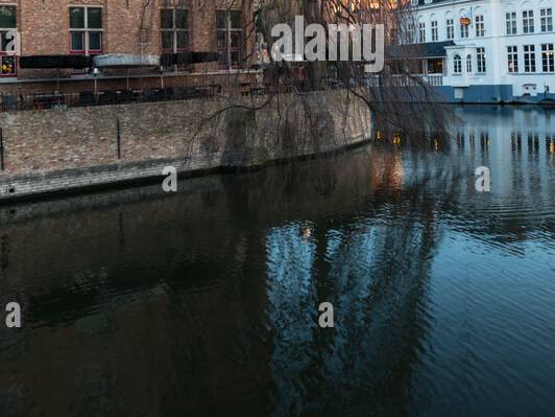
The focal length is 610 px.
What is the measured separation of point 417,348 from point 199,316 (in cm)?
348

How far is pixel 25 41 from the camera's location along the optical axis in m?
21.1

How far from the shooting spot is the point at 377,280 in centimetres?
1132

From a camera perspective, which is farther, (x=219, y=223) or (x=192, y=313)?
(x=219, y=223)

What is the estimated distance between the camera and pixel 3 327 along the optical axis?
404 inches

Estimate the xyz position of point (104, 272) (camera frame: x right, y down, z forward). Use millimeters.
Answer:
(-3264, 1118, 12442)

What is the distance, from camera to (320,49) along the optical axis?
15.0m

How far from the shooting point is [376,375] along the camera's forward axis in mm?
8168

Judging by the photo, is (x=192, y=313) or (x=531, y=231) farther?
(x=531, y=231)

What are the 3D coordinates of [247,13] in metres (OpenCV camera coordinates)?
(-0.76, -5.07, 15.25)

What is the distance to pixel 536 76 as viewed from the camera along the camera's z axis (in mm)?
42721

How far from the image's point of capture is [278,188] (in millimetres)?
19254

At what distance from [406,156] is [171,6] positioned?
12.0 m

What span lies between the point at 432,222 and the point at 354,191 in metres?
3.90

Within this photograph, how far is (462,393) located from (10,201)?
14217 mm

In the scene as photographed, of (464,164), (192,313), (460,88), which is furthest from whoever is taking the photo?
(460,88)

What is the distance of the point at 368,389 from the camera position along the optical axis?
25.8 feet

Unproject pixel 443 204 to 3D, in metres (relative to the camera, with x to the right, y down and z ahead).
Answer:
(4.54, -0.15, 16.39)

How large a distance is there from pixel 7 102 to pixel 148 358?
38.9ft

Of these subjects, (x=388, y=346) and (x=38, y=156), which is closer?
(x=388, y=346)

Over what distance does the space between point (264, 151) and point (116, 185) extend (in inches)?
200

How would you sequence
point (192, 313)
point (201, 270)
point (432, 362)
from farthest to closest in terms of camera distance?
point (201, 270) → point (192, 313) → point (432, 362)

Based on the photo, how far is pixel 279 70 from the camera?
15.9 meters
